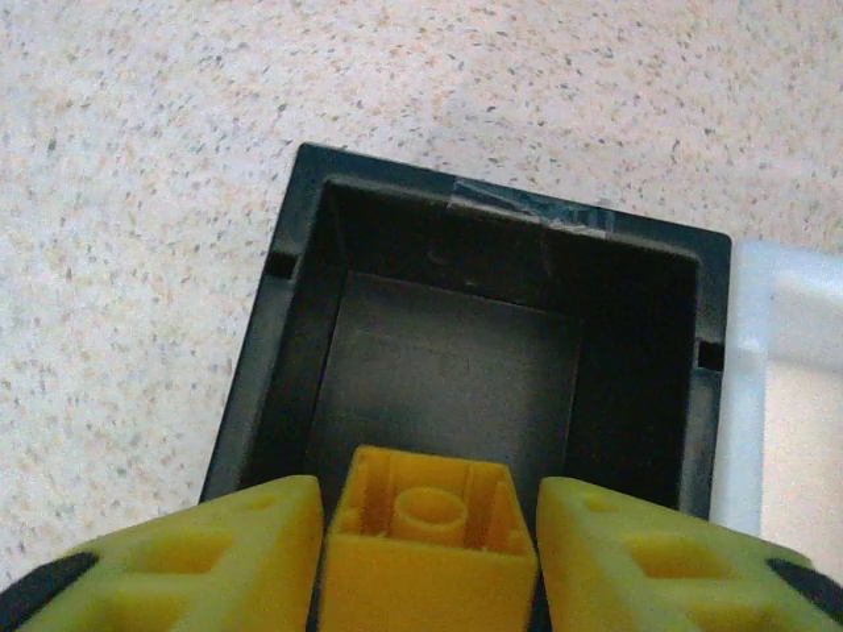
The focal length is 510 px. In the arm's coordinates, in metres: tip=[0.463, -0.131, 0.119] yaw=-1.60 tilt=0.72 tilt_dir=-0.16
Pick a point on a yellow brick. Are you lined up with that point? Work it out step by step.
Yellow brick: at (427, 508)
Spot straight below the gripper: (425, 500)
Offset right in the image ≈ 0.001 m
Offset up in the image ≈ -0.002 m
Image right, in the arm's axes = (cos(yaw), sin(yaw)) = (cos(-1.60), sin(-1.60)) = (-0.029, -1.000)
Image up, in the arm's axes = (-sin(yaw), cos(yaw)) = (1.000, -0.029)
Move = offset right × image right + offset up × image up = 0.001 × (-0.029, -1.000) + (-0.002) × (1.000, -0.029) = (-0.002, -0.001) m
Target = tip + move = (0.463, -0.131) + (-0.002, -0.001) = (0.461, -0.132) m
Distance to move = √((-0.002)² + (-0.001)²) = 0.002 m
Lined up (within 0.02 m)? 0.002 < 0.02, so yes
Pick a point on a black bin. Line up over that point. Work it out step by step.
Black bin: at (447, 250)
Spot straight below the gripper: (425, 500)
Offset right in the image ≈ 0.012 m
Offset up in the image ≈ 0.070 m
Image right, in the arm's axes = (cos(yaw), sin(yaw)) = (cos(-1.60), sin(-1.60)) = (-0.029, -1.000)
Image up, in the arm's axes = (-sin(yaw), cos(yaw)) = (1.000, -0.029)
Move = offset right × image right + offset up × image up = 0.012 × (-0.029, -1.000) + 0.070 × (1.000, -0.029) = (0.070, -0.014) m
Target = tip + move = (0.463, -0.131) + (0.070, -0.014) = (0.533, -0.145) m
Distance to move = √(0.070² + (-0.014)²) = 0.071 m
Already lined up (within 0.02 m)? 0.071 ≥ 0.02, so no
